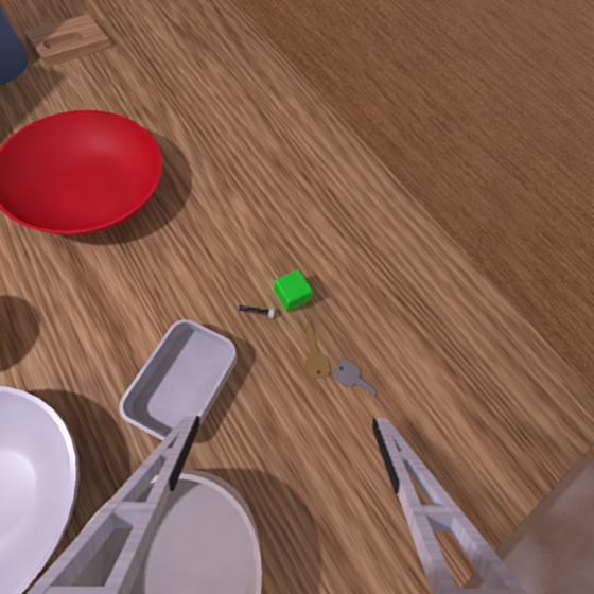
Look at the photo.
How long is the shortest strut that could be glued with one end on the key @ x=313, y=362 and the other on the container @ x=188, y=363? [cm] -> 6 centimeters
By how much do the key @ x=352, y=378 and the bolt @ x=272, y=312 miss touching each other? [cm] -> 7 centimeters
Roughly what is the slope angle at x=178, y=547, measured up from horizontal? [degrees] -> 0°
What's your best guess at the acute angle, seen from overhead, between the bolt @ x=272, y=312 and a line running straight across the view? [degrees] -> 8°
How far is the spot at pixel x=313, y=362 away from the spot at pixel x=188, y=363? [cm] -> 11 centimeters
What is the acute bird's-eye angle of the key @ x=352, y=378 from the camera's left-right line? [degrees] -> 37°
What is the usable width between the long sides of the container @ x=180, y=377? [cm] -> 5 centimeters
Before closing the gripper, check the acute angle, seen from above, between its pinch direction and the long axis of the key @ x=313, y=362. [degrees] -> 78°
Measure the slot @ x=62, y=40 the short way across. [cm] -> 2 centimeters
